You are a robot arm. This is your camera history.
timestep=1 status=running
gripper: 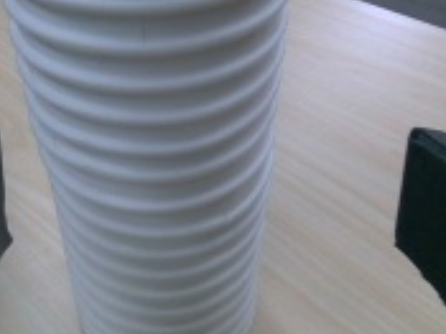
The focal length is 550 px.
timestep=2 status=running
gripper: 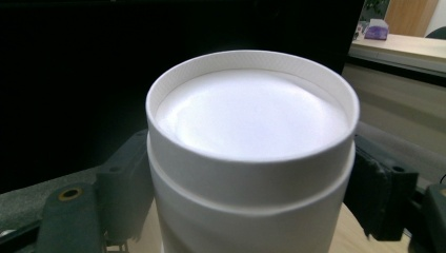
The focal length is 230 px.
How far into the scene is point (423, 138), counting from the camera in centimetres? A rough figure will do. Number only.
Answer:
131
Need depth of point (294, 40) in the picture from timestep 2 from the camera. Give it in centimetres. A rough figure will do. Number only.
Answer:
114
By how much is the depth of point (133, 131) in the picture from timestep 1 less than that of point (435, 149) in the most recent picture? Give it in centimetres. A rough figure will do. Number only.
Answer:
111
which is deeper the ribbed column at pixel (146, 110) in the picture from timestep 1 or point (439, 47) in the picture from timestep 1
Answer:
point (439, 47) in the picture from timestep 1
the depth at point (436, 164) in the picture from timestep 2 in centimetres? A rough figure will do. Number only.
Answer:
146
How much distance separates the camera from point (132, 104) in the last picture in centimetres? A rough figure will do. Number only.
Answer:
117
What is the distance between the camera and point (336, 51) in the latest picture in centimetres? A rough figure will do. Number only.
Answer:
120
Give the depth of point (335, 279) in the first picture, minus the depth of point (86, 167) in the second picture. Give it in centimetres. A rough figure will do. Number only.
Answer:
-100
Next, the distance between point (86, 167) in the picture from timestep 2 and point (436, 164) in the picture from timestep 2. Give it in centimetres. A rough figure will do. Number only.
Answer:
217
